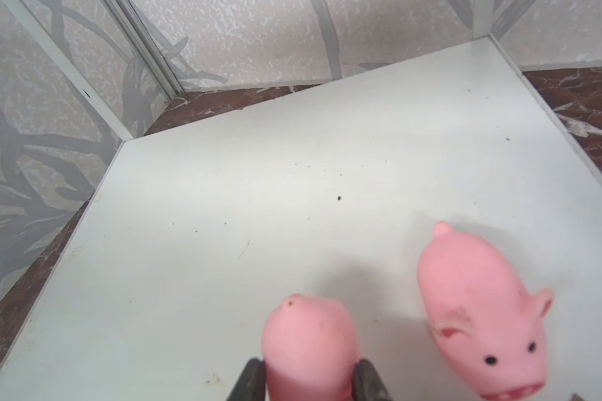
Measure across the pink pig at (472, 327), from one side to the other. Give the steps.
Physical size: about 3.2 cm
Edges: (447, 360), (514, 272)
Size in pixels = sqrt((514 - 447)^2 + (360 - 272)^2) = 111 px
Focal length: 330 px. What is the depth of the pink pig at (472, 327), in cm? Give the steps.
Depth = focal length * physical size / size in pixels = 330 * 3.2 / 111 = 9.5 cm
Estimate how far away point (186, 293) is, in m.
0.162
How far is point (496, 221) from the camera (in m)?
0.135
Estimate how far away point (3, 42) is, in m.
0.498
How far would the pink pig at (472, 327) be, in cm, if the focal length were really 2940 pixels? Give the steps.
Depth = focal length * physical size / size in pixels = 2940 * 3.2 / 111 = 84.8 cm
